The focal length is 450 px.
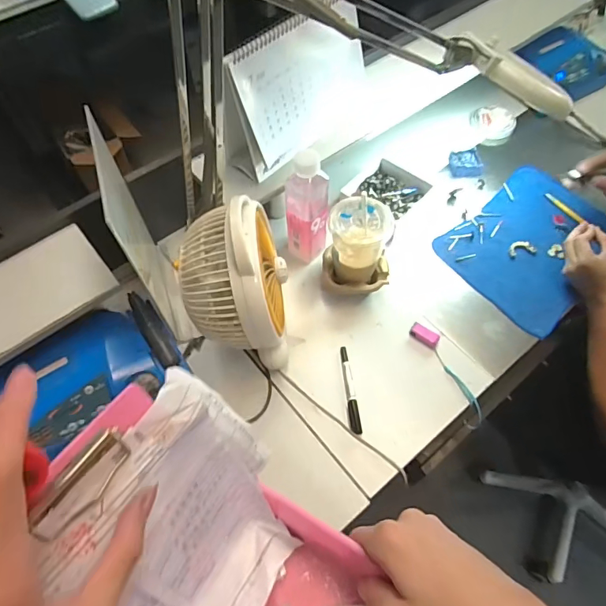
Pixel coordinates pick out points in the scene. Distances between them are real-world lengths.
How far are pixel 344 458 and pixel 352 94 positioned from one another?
1.983 feet

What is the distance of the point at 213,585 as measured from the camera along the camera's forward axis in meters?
0.358

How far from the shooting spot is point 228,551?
0.371 meters

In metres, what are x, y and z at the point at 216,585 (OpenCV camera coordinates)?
(-0.068, 0.223, 0.358)

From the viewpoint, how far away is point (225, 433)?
345 millimetres

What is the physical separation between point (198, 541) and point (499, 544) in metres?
1.273

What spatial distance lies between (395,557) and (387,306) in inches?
20.39

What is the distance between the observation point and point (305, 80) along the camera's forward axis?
28.13 inches

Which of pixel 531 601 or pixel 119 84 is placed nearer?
pixel 531 601

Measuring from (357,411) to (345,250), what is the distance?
253 mm

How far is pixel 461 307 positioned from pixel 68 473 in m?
0.667

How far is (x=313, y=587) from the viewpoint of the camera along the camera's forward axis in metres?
0.383

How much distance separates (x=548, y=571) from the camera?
49.41 inches

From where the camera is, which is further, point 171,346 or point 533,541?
point 533,541

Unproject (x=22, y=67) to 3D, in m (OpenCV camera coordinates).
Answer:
(-0.963, -0.809, 1.540)

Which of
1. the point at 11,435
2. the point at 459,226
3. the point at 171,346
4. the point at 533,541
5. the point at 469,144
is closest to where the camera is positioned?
the point at 11,435

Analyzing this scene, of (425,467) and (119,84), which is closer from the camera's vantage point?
(425,467)

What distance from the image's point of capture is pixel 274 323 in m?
0.608

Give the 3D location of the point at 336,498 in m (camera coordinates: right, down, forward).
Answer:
(0.046, 0.268, 0.625)

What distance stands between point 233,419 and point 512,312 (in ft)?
1.933

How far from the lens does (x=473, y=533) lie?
132.9 centimetres

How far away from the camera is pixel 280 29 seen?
25.16 inches

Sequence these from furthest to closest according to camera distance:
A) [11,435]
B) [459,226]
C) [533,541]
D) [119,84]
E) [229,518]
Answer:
[119,84], [533,541], [459,226], [229,518], [11,435]
